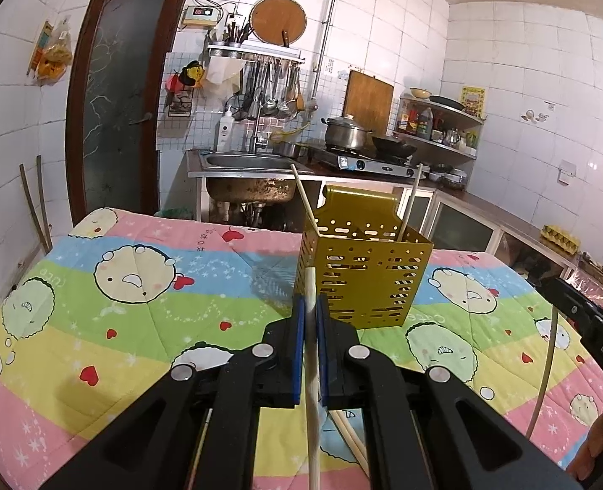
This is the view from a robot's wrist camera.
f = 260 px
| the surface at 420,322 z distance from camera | 0.35 m |
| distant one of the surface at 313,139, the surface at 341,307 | the surface at 313,139 |
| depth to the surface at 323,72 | 1.45 m |
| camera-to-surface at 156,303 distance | 0.30 m |
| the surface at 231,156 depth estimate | 1.29 m |
